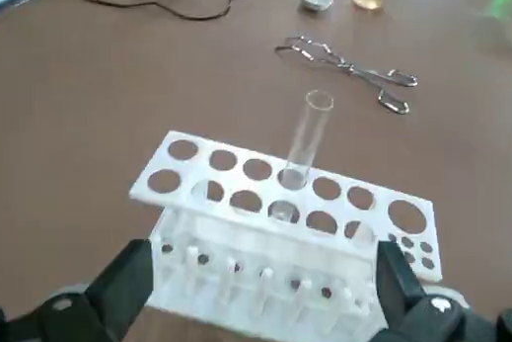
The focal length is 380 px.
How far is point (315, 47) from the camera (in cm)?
65.1
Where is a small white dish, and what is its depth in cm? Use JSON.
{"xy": [316, 0], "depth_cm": 75.3}
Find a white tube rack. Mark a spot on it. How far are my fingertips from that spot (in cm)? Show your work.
Where the fingertips would meet: at (267, 246), depth ≈ 15.6 cm
White tube rack: at (248, 272), depth ≈ 30.4 cm
Ahead = object depth − fingertip depth = 30.4 − 15.6 = 14.8 cm
Right of the fingertips ≈ -2.3 cm
Down from the fingertips ≈ 6.9 cm
Distance = √(ahead² + right² + down²) = √(14.8² + (-2.3)² + 6.9²) = 16.5 cm
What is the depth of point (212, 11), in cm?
68.3
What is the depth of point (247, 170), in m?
0.308
